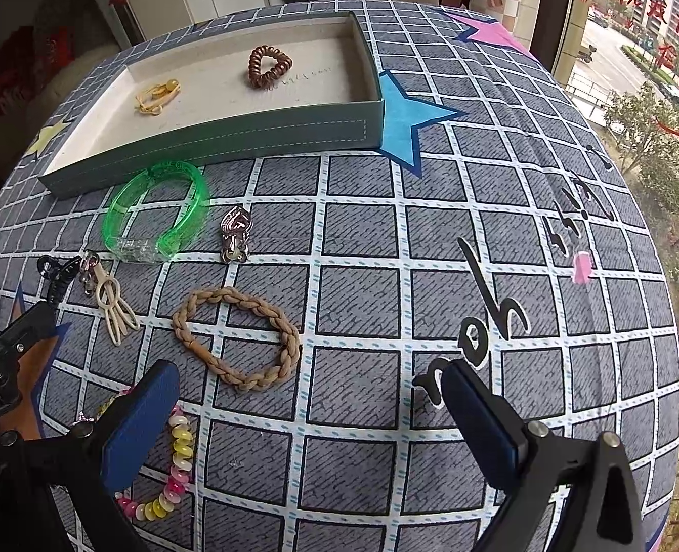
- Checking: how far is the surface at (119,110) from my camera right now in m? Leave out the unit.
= 0.251
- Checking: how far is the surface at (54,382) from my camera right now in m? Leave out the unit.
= 0.124
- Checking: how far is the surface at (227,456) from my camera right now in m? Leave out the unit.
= 0.112
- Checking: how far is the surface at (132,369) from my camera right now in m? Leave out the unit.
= 0.130
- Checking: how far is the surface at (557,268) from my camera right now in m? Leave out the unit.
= 0.142
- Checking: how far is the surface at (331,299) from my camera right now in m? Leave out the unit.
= 0.143
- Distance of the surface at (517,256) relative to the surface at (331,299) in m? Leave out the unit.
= 0.101
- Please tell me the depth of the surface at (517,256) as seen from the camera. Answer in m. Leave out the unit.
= 0.146
